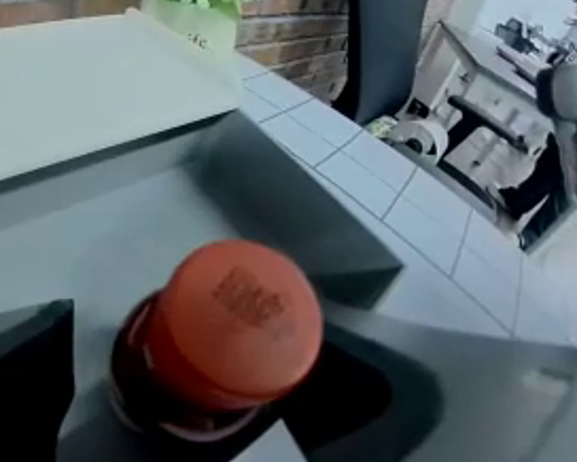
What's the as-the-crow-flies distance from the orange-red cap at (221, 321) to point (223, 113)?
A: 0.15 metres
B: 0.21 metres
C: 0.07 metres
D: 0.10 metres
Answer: A
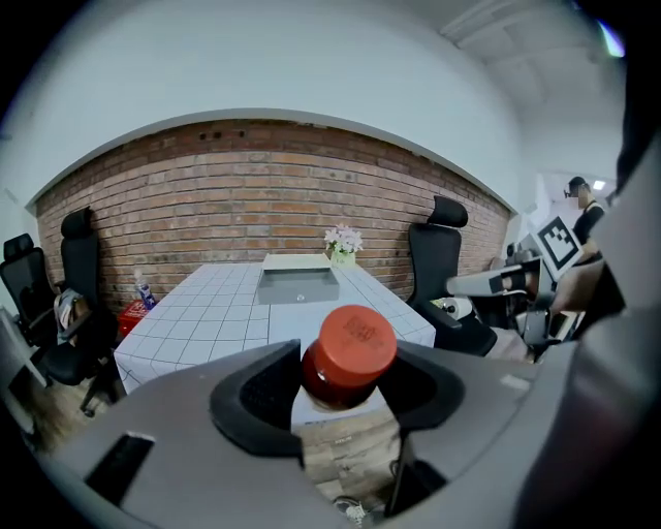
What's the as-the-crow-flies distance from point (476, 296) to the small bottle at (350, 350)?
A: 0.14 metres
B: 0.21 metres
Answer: B
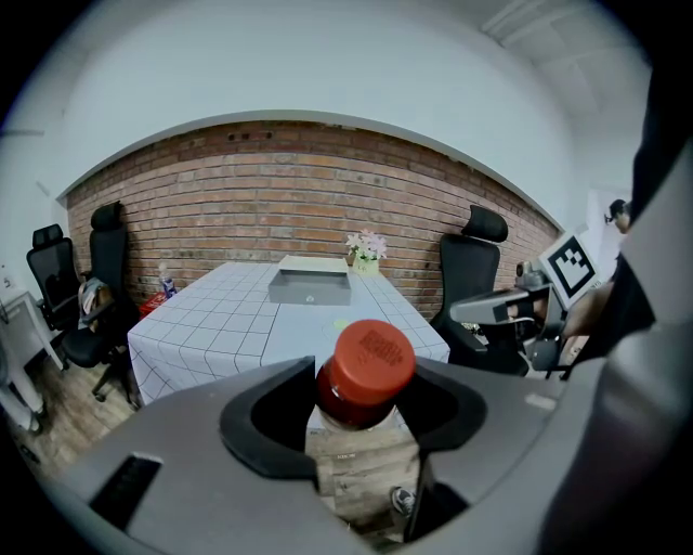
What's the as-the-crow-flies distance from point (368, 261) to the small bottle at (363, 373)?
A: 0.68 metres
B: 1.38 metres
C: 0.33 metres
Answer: A
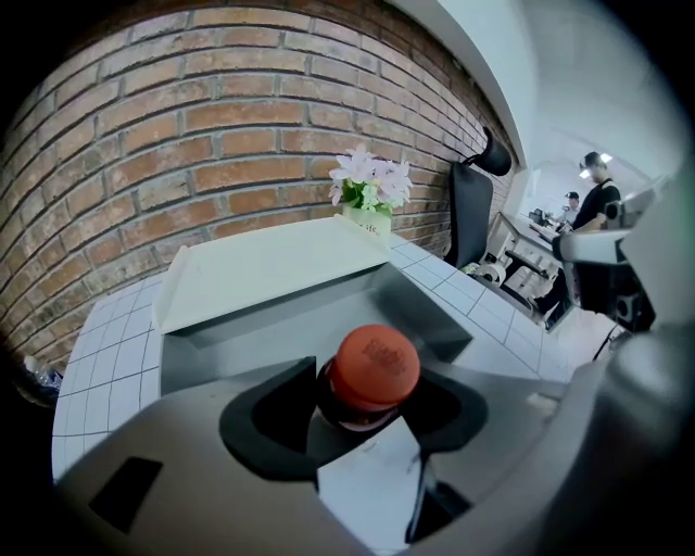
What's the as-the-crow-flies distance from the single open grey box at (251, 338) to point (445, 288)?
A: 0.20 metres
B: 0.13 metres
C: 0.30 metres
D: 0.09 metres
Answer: C
